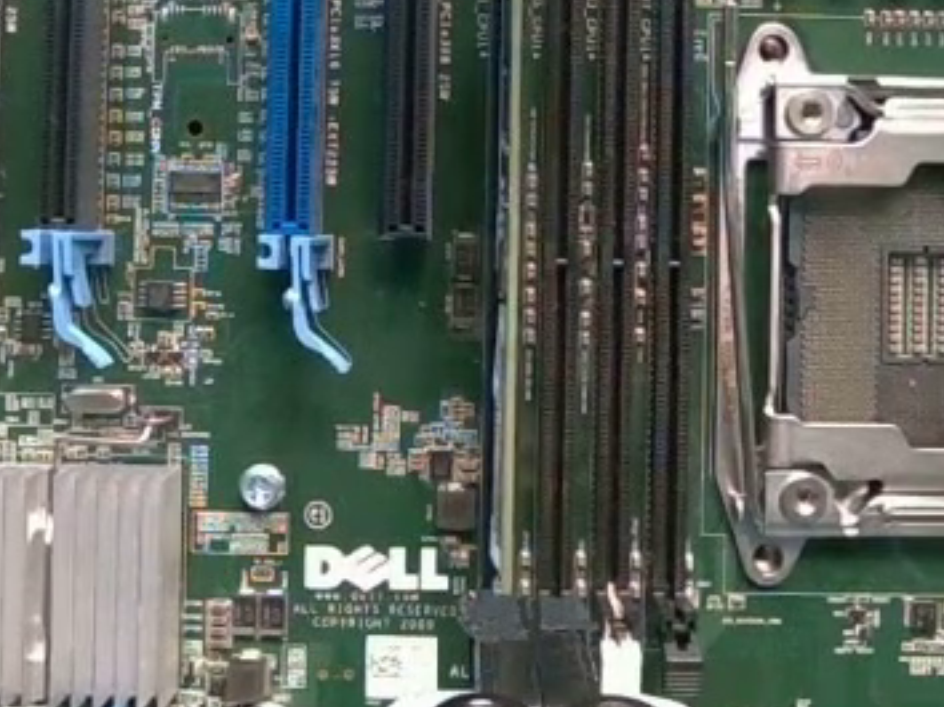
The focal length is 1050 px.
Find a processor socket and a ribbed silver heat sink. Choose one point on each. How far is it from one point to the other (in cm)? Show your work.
Processor socket: pixel (926, 284), depth: about 19.5 cm
Ribbed silver heat sink: pixel (49, 580), depth: about 18.7 cm
Difference in the image plane: about 16.9 cm
Depth difference = 19.5 - 18.7 = 0.8 cm
Distance = sqrt(difference in the image plane^2 + depth difference^2) = sqrt(16.9^2 + 0.8^2) = 16.9 cm
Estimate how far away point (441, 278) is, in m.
0.197
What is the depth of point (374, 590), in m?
0.195
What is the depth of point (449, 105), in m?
0.198
